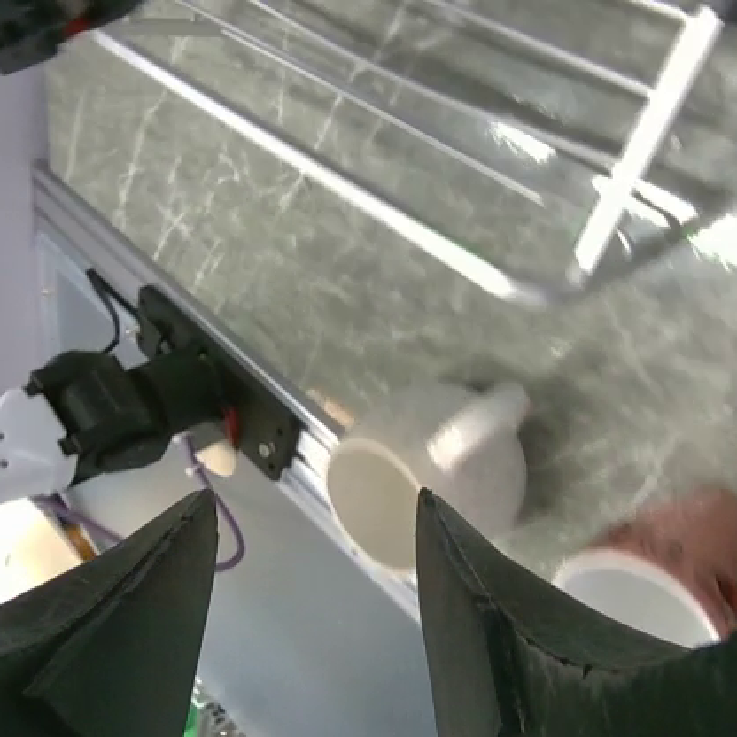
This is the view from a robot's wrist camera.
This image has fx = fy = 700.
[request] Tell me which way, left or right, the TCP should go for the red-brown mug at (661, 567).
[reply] right
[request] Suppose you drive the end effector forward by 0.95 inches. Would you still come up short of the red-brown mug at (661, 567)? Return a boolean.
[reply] true
